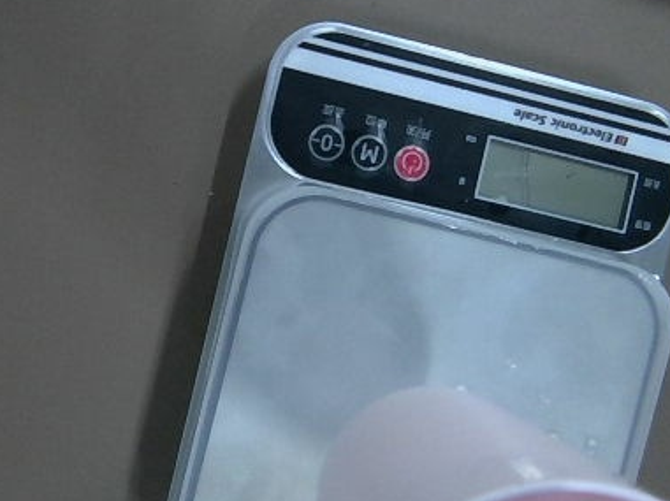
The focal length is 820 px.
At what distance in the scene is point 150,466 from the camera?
28.6 cm

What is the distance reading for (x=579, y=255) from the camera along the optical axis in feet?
0.877

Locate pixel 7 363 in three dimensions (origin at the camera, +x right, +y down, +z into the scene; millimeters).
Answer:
(-111, 38, 274)

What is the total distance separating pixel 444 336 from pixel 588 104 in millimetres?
93

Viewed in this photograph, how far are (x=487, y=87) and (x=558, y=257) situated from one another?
60mm

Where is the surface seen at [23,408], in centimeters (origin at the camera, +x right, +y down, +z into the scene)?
(-10.6, 5.4, 27.6)

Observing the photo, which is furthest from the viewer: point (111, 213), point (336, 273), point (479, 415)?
point (111, 213)

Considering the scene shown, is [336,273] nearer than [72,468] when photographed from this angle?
Yes

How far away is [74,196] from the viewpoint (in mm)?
272

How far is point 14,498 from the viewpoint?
279 mm

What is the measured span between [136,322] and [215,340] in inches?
1.75

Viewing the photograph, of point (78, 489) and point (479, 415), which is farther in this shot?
point (78, 489)

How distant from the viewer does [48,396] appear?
0.910 ft

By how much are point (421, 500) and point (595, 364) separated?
0.123m

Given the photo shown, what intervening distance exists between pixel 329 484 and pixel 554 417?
8.9 centimetres

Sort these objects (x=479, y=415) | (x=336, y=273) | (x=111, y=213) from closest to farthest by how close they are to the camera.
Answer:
(x=479, y=415) → (x=336, y=273) → (x=111, y=213)

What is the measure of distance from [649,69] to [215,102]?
15.9 cm

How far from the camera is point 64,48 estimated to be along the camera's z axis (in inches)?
10.50

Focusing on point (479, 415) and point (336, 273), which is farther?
point (336, 273)

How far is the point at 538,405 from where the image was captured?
269mm

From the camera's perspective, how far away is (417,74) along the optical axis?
268mm

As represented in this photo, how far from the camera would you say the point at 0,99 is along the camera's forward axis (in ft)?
0.868

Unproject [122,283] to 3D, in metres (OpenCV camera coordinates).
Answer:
(-0.073, 0.012, 0.278)
